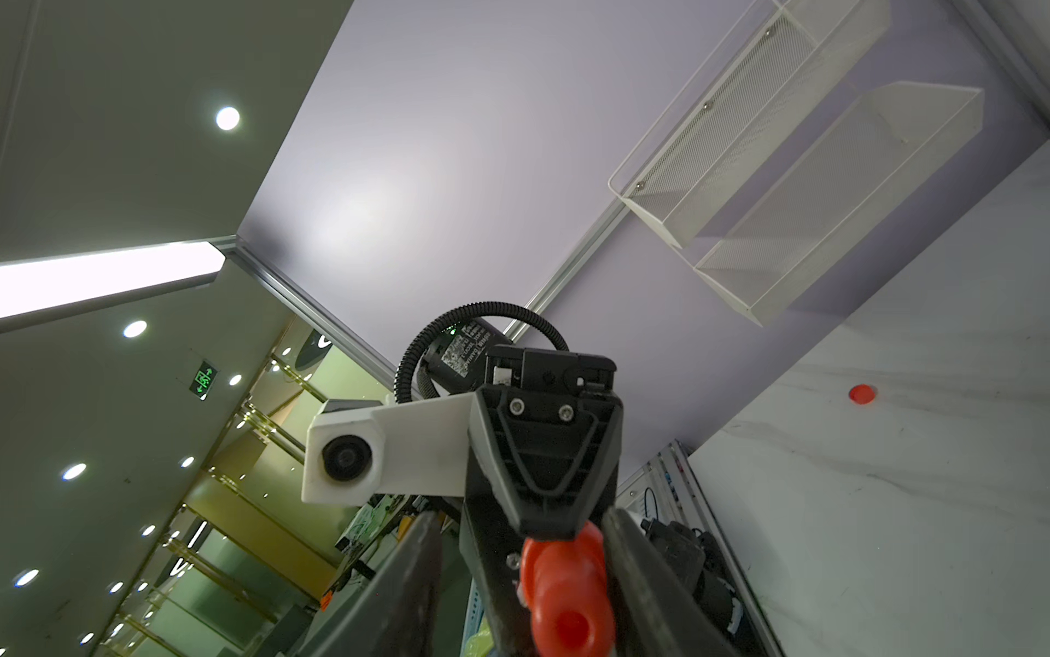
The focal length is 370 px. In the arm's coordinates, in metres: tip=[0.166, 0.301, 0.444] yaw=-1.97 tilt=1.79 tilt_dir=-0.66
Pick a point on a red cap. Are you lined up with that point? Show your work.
Red cap: at (563, 566)
Spot straight below the gripper: (549, 556)
Gap right in the picture ≈ 0.003 m
Gap up in the picture ≈ -0.004 m
Picture right, in the arm's axes = (cos(yaw), sin(yaw)) = (cos(-1.97), sin(-1.97)) = (-0.389, -0.921)
Picture up, in the arm's axes = (-sin(yaw), cos(yaw)) = (0.921, -0.389)
Move = gap right × picture right + gap up × picture up = 0.003 × (-0.389, -0.921) + (-0.004) × (0.921, -0.389) = (-0.005, -0.001) m
New position = tip + move = (0.166, 0.301) + (-0.005, -0.001) = (0.161, 0.300) m
Distance to move = √((-0.005)² + (-0.001)²) = 0.005 m
Lined up (within 0.02 m)? 0.005 < 0.02, so yes
